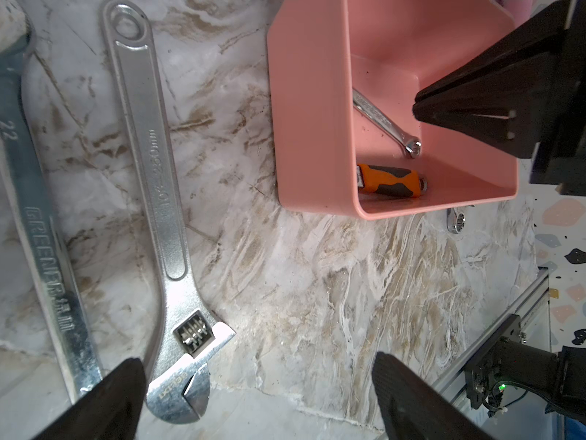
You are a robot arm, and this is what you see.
**In this picture, the wrench seen at (191,333) is left of the gripper or right?
[A] right [B] left**
B

**What is the two-direction offset between the gripper axis and the adjacent spanner seen at (408,141)?
[A] 168 millimetres right and 44 millimetres up [B] 168 millimetres right and 44 millimetres down [C] 168 millimetres left and 44 millimetres up [D] 168 millimetres left and 44 millimetres down**
A

**At what distance from the camera does the salmon-pink storage box seen at (386,46) appear?
[A] 229 millimetres [B] 66 millimetres [C] 123 millimetres [D] 429 millimetres**
A

**How far ahead of your fingertips is the wrench seen at (191,333), counting only the way the gripper faces?
[A] 51 millimetres [B] 25 millimetres [C] 103 millimetres**
A

**need to line up on the salmon-pink storage box seen at (386,46), how much each way
[A] 118 millimetres left and 125 millimetres up [B] 118 millimetres right and 125 millimetres up [C] 118 millimetres left and 125 millimetres down [D] 118 millimetres right and 125 millimetres down**
B

